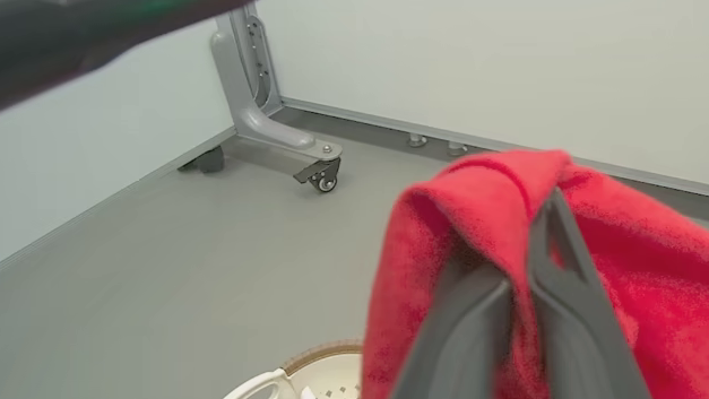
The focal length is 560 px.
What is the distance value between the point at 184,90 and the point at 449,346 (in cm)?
93.7

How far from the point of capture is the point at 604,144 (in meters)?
0.79

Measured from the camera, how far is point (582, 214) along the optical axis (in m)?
0.10

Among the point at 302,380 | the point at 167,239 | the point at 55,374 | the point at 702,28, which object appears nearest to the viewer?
the point at 302,380

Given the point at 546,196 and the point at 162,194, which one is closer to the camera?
the point at 546,196

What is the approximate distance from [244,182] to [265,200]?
7.9cm

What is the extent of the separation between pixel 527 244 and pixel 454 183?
0.02 meters

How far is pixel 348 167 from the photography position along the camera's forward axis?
1050mm

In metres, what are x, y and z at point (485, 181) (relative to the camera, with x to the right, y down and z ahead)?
(0.022, -0.003, 0.091)

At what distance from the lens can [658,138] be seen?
2.407 feet

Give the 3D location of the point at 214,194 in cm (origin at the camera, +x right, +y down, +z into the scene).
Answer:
(-23.2, -1.0, 104.5)

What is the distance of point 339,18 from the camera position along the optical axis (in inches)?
37.50

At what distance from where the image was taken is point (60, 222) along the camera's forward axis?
0.87 metres

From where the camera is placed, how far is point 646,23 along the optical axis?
0.66 m

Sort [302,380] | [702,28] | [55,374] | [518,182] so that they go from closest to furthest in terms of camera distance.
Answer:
[518,182] < [302,380] < [702,28] < [55,374]

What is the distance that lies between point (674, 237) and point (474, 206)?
45 mm

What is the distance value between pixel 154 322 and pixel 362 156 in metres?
0.44

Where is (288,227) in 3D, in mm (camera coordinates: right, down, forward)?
(-98, 43, 934)

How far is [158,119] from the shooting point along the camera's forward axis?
932 mm

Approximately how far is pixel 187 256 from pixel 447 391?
89.6 cm

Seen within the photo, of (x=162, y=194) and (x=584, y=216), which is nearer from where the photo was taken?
(x=584, y=216)

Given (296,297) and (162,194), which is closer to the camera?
(296,297)

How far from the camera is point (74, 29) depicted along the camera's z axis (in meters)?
0.10
